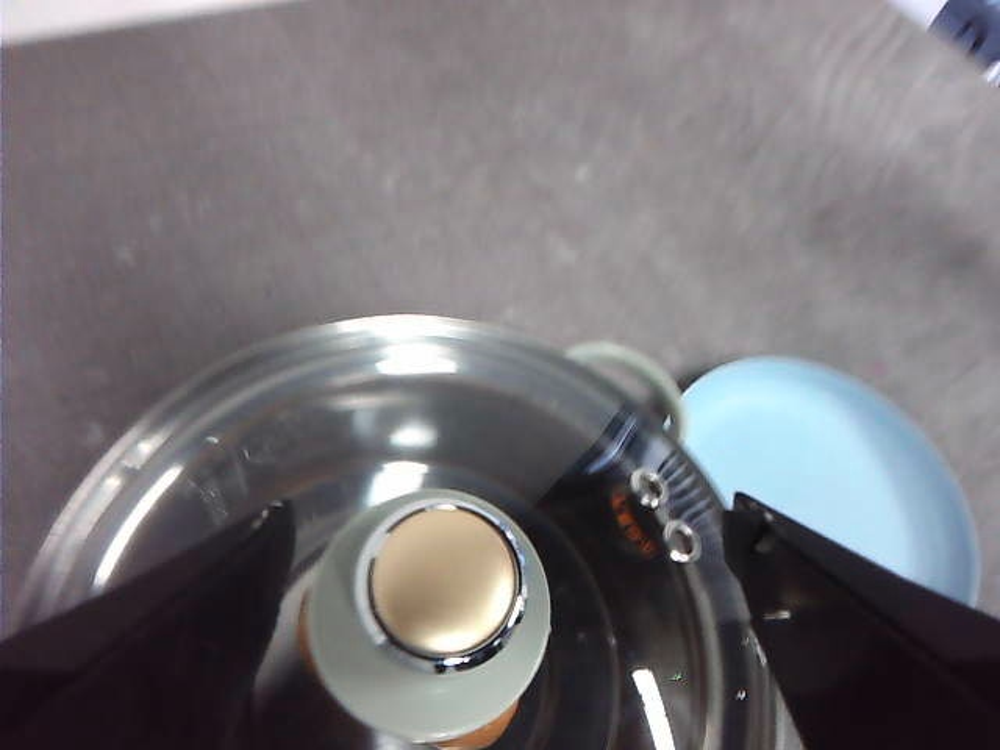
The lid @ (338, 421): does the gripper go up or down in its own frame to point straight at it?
down
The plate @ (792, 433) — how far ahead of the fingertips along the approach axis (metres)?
approx. 0.315 m
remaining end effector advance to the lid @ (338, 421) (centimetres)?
approx. 15.2 cm
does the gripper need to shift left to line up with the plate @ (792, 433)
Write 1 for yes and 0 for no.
0
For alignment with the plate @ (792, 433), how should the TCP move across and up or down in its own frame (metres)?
0.187 m right / 0.130 m down
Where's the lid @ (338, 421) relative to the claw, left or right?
left
